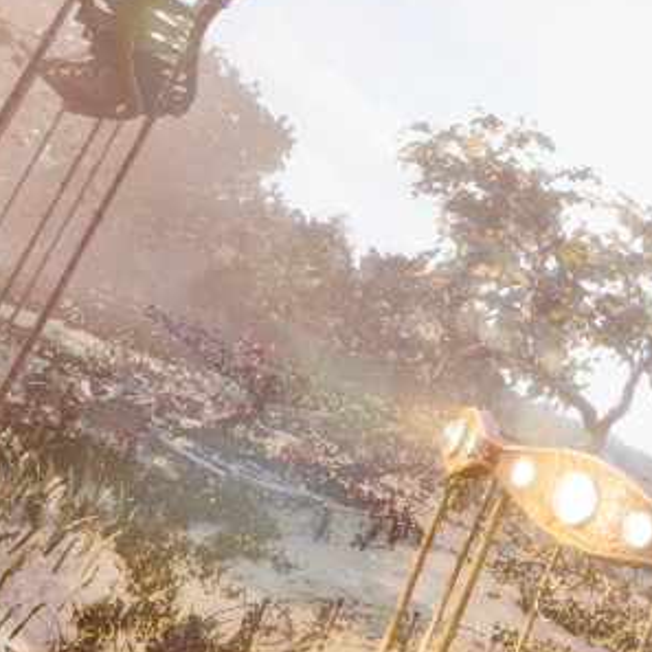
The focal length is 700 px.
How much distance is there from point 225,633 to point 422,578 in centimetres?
1127

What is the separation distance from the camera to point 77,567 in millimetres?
13791

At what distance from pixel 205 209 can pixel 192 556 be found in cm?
6845

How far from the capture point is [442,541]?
93.0 ft

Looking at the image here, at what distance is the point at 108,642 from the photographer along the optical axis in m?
11.9

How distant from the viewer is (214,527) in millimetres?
19169

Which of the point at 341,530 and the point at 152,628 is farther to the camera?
the point at 341,530

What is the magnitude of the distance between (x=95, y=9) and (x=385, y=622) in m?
14.3

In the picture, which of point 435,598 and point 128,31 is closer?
point 128,31

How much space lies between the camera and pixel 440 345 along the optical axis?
6070 centimetres

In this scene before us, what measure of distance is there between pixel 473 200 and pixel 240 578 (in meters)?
37.6

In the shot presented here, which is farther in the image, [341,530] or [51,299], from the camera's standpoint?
[341,530]

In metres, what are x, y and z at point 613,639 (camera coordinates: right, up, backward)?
(9.93, -10.73, -23.11)

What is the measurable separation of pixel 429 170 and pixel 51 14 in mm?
54401

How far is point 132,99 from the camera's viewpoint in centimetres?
1670

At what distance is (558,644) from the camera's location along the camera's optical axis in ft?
66.3

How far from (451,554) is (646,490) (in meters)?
22.9

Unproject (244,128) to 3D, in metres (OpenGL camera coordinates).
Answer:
(-8.13, 22.01, -79.87)

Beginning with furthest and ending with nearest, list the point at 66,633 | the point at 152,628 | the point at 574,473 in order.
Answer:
the point at 152,628, the point at 66,633, the point at 574,473

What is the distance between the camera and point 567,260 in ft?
169

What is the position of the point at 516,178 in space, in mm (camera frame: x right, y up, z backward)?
(13918, 10623, -48307)

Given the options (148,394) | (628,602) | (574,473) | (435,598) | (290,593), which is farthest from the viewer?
(628,602)

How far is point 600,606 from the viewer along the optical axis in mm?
27400
